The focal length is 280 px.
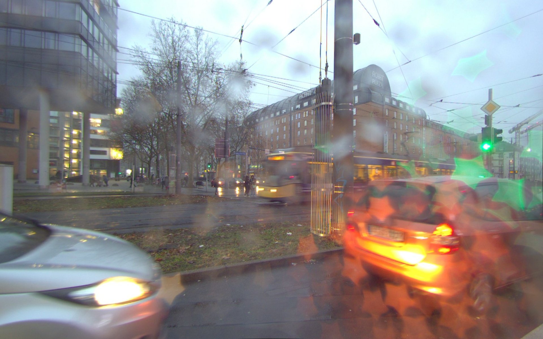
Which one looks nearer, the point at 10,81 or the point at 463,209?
the point at 463,209

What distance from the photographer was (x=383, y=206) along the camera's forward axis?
3.90 metres

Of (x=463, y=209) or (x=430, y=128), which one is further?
(x=430, y=128)

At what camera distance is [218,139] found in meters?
38.5

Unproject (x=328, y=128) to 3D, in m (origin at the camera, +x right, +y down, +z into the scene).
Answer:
(1.20, -0.90, 6.12)

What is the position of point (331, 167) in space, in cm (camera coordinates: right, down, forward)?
(130, -9, 625)

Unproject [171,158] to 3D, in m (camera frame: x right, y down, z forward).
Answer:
(-7.39, -0.95, 20.19)

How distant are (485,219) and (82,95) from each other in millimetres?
38028

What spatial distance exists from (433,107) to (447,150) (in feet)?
5.71

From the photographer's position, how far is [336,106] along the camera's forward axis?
626 cm

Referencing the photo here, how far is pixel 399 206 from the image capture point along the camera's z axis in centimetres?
379

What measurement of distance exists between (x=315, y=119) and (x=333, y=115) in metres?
0.41

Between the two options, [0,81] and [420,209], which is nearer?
[420,209]

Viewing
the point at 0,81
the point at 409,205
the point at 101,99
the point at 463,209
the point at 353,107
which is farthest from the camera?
the point at 101,99

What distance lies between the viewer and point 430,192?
3012 mm

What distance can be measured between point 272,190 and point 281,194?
2.05 ft

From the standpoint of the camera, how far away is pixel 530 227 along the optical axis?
3737 millimetres

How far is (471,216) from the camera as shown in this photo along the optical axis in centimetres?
318

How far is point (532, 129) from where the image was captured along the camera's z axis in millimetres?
9447

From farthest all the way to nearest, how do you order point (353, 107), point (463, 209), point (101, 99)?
1. point (101, 99)
2. point (353, 107)
3. point (463, 209)

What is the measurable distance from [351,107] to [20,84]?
35.4m

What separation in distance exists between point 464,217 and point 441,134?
30.4 ft

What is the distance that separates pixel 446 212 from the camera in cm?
288
